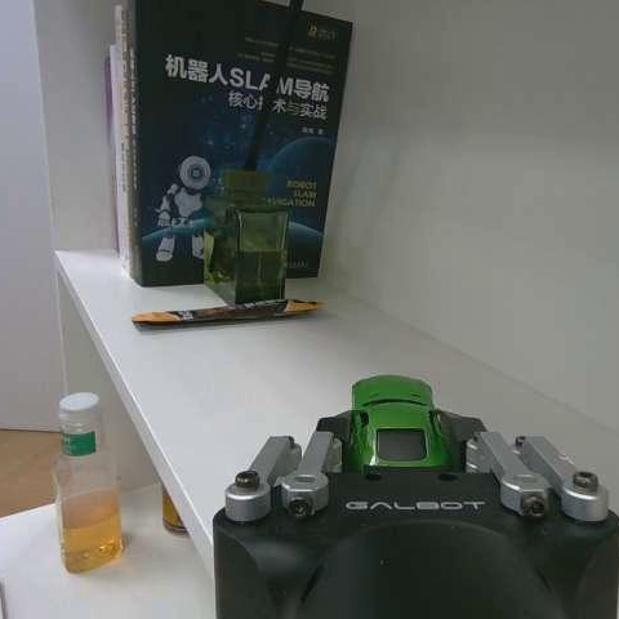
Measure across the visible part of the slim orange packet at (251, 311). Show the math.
Actual size ≈ 14.6 cm
Edge pixels: (133, 322), (316, 306)
Apparent size = √((316 - 133)² + (322 - 306)²) = 184 px
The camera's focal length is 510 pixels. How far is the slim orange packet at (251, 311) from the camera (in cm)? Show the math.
Distance from the camera = focal length × actual size / apparent size = 510 × 14.6 / 184 = 40.5 cm
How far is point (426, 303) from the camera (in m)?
0.437
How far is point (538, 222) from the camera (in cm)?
33.8
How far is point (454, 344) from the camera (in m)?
0.415
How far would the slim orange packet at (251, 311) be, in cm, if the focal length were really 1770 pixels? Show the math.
Distance from the camera = focal length × actual size / apparent size = 1770 × 14.6 / 184 = 140.4 cm
